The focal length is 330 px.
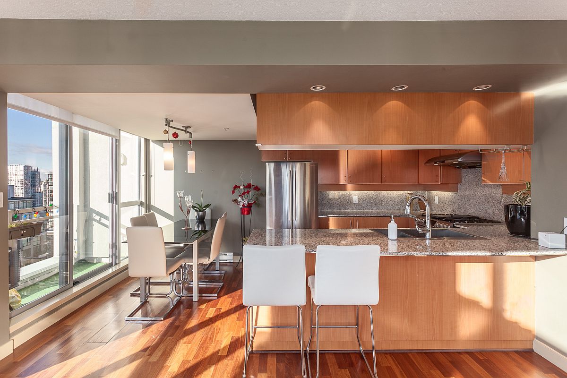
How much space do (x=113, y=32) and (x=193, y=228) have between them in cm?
320

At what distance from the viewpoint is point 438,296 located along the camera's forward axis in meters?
2.70

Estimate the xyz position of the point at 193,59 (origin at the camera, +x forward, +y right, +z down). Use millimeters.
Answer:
(2076, -568, -815)

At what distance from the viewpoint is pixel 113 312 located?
3666mm

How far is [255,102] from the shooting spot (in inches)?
124

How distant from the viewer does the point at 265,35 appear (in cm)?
209

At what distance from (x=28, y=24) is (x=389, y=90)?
2560 millimetres

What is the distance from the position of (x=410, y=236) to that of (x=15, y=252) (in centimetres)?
376

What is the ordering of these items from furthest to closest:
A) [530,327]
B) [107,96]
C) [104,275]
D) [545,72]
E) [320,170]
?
1. [320,170]
2. [104,275]
3. [107,96]
4. [530,327]
5. [545,72]

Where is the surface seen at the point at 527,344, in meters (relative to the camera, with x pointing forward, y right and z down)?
(2.74, 2.03, 1.29)

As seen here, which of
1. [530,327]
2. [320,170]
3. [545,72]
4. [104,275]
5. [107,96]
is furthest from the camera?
[320,170]

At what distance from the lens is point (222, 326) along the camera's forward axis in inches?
128

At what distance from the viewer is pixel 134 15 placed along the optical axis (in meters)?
2.02

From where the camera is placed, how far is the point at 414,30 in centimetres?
211

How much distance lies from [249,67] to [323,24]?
54cm

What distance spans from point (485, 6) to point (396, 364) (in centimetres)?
252

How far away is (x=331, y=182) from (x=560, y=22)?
3632 millimetres

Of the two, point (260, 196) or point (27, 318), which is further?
point (260, 196)

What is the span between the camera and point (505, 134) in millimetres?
2820

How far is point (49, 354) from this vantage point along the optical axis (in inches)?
108

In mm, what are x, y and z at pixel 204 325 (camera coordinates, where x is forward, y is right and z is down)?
(3289, -786, 1366)

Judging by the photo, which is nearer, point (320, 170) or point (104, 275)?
point (104, 275)

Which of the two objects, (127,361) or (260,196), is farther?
(260,196)
